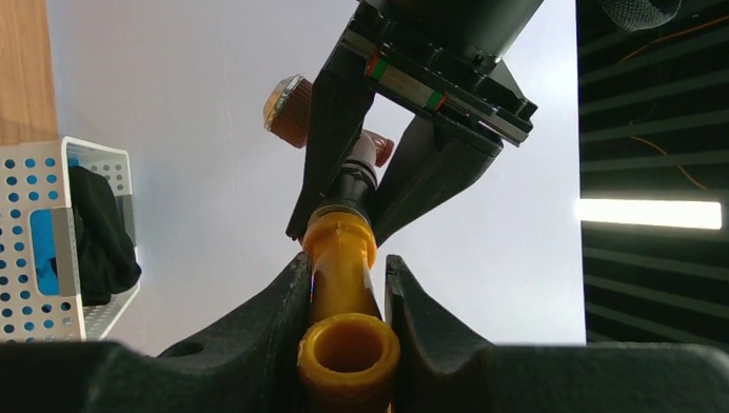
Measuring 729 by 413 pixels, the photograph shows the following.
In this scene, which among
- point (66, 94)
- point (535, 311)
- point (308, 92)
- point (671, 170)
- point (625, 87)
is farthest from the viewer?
point (625, 87)

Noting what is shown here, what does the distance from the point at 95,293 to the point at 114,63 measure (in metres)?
0.35

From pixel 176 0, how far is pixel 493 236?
0.69 meters

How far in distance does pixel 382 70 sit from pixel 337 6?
26.79 inches

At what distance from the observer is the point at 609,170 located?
2.25 metres

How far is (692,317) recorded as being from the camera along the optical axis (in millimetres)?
1898

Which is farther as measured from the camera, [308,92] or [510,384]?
[308,92]

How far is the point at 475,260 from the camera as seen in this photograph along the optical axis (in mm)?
873

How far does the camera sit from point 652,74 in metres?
1.99

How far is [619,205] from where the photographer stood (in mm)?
2138

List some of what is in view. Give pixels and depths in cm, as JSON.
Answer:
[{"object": "brass-yellow faucet", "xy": [340, 259], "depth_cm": 14.2}]

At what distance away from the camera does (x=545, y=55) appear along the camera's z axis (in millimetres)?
902

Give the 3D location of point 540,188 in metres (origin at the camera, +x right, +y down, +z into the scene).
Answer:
(0.358, -0.038, 0.910)

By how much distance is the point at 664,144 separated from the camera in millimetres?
1958

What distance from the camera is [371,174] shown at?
0.22 metres

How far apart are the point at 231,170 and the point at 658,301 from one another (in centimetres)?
209.8

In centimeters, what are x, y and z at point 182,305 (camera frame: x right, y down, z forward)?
(-28.7, 15.6, 71.8)

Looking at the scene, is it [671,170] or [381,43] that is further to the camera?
[671,170]
